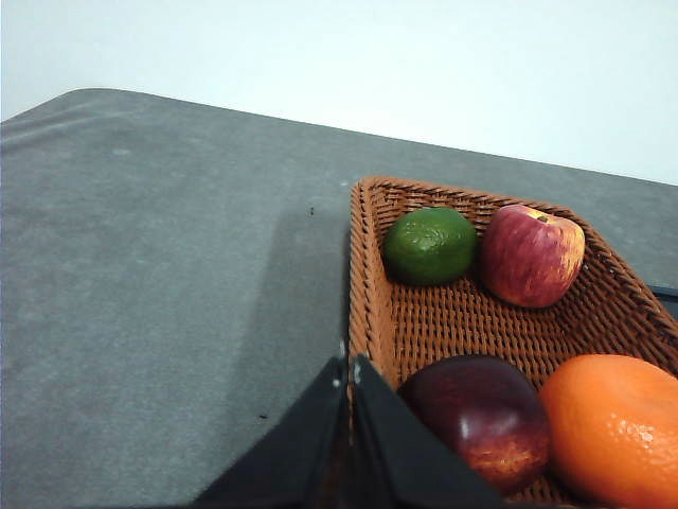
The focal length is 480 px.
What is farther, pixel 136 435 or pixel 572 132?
pixel 572 132

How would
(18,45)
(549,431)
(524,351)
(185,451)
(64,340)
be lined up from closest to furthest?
(549,431) < (185,451) < (64,340) < (524,351) < (18,45)

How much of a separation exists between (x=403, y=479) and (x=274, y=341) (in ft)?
0.793

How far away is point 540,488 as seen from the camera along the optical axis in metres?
0.233

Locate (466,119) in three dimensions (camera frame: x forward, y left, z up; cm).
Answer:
(71.3, -16.8, 19.9)

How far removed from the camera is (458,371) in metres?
0.211

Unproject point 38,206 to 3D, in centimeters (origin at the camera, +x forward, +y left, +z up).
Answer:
(39.5, 25.7, 3.9)

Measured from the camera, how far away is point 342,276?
0.384 metres

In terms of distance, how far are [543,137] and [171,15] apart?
553 millimetres

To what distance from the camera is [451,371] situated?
8.34 inches

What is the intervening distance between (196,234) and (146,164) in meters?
0.149

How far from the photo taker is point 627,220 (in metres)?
0.596

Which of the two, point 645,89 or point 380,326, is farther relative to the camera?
point 645,89

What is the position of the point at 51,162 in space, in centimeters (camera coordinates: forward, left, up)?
(46.7, 29.1, 8.8)

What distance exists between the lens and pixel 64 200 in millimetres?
409

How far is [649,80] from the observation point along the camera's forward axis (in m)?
0.678

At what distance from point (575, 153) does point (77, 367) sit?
715mm

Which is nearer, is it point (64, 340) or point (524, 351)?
point (64, 340)

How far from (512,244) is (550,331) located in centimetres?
7.1

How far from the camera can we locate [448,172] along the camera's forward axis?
2.092 ft

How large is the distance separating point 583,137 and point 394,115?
0.935 feet

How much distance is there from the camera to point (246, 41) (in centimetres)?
65.8

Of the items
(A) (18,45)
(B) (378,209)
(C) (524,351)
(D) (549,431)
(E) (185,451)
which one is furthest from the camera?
(A) (18,45)
